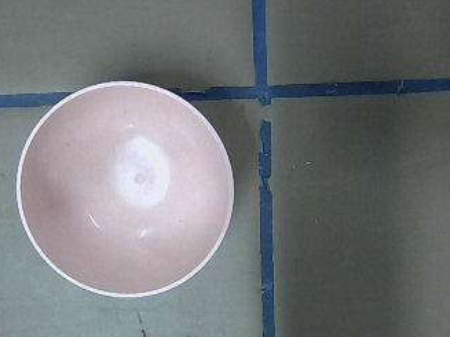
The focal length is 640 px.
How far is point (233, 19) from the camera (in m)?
0.480
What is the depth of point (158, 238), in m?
0.495
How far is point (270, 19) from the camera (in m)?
0.479
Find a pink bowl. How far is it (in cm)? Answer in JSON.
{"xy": [124, 182], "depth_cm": 49.4}
